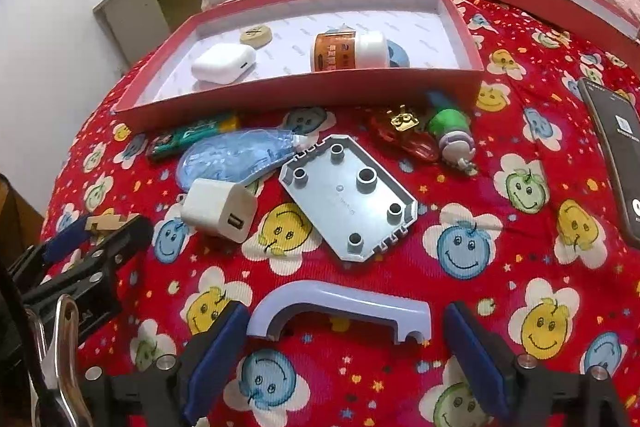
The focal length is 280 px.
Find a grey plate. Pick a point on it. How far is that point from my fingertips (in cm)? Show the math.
Where the fingertips would meet: pixel (349, 304), depth: about 12.9 cm
Grey plate: pixel (347, 203), depth: about 13.7 cm
Ahead = object depth - fingertip depth = 13.7 - 12.9 = 0.8 cm
Right of the fingertips: about -0.1 cm
Down from the fingertips: about -4.8 cm
Straight-line distance = sqrt(ahead^2 + right^2 + down^2) = sqrt(0.8^2 + (-0.1)^2 + (-4.8)^2) = 4.9 cm
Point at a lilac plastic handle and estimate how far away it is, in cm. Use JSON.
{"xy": [342, 309], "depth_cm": 10.4}
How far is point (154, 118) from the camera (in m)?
0.173
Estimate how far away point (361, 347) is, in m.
0.112
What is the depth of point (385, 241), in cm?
12.5
